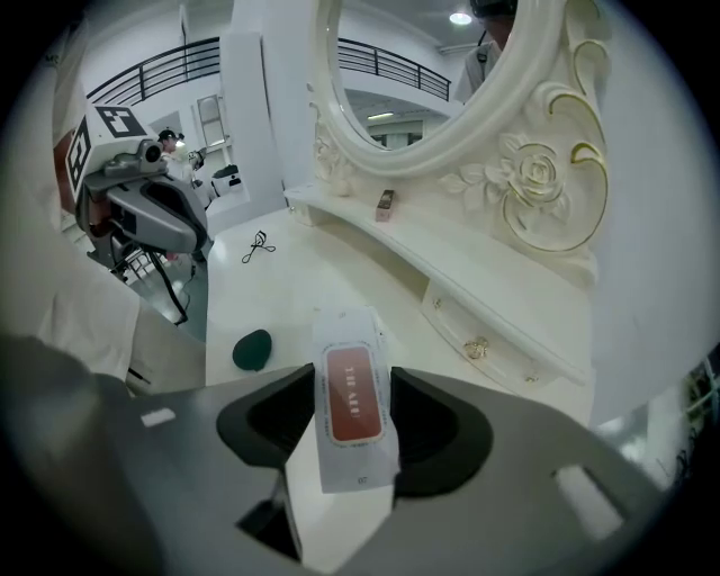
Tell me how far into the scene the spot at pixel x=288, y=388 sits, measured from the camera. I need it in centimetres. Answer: 6.9 cm
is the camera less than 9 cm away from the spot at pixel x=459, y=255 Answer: no
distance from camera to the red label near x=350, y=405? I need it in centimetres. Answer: 8.8 cm
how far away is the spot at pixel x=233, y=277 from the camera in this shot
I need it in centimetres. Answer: 31.9 cm
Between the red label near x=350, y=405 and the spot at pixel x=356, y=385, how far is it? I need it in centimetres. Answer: 1.3 cm
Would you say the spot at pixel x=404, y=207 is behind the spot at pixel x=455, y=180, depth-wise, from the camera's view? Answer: yes
